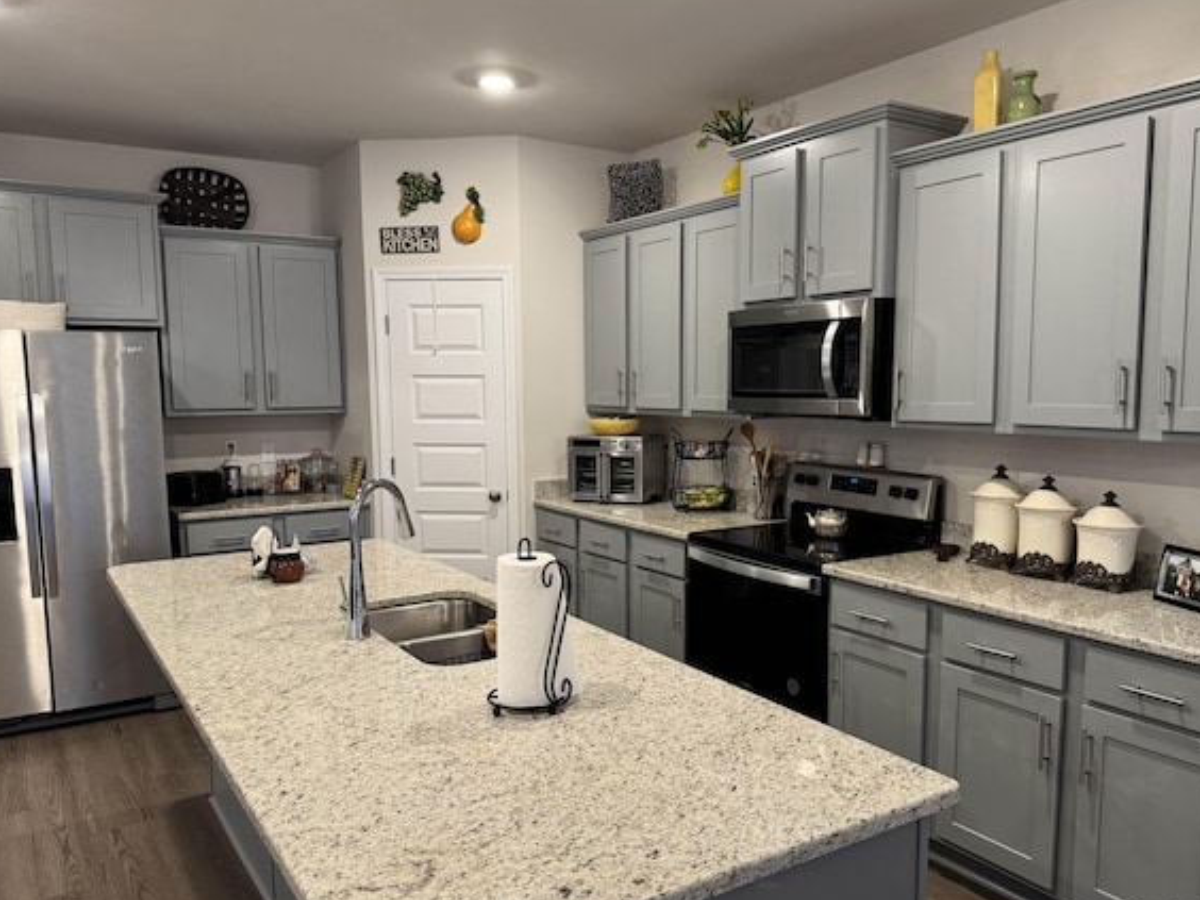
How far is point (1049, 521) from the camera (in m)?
2.943
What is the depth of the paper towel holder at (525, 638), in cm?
177.7
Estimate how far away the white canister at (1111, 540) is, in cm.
277.3
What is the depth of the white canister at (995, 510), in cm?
311.9
